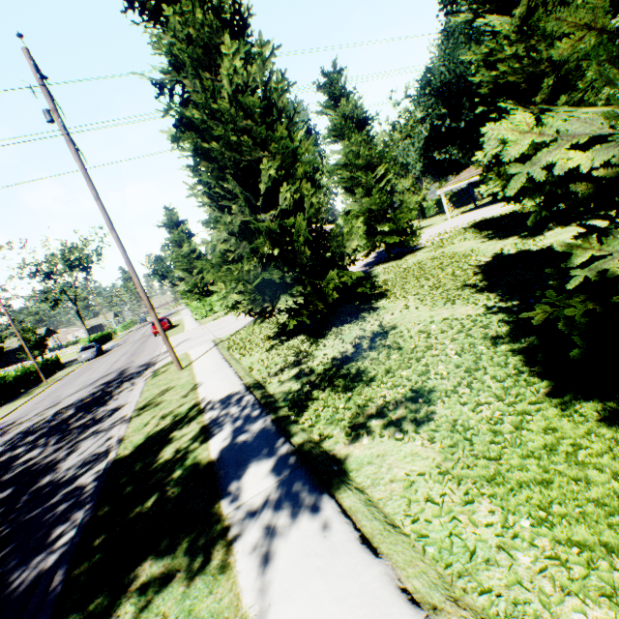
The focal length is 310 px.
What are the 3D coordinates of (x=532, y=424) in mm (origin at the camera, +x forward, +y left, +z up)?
(3432, -2472, -1271)

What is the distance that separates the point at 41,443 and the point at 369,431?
1146 cm

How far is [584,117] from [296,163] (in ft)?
23.6

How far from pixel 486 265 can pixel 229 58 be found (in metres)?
9.90

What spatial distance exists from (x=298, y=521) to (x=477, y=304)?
21.2 feet

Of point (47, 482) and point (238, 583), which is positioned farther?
point (47, 482)

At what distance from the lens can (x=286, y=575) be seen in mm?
2783

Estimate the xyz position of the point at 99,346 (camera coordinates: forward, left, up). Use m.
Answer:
(35.94, 24.43, -4.32)

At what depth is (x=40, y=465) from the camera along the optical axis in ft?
26.8

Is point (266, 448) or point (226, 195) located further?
point (226, 195)

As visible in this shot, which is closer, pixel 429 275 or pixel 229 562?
pixel 229 562

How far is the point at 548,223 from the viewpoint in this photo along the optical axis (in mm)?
13672

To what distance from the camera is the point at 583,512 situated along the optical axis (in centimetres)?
244

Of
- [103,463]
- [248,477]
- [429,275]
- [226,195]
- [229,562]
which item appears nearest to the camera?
[229,562]

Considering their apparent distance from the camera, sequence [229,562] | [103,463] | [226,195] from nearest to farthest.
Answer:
1. [229,562]
2. [103,463]
3. [226,195]

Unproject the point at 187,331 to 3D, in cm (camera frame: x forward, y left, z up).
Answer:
(2559, 1012, -180)

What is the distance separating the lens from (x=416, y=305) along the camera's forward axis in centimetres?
944

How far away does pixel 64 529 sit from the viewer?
4.97 metres

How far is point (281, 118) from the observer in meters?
8.71

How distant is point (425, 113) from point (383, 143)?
19.3 meters

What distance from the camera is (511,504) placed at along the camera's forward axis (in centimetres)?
271

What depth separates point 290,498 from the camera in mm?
3656

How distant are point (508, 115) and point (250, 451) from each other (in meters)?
14.7
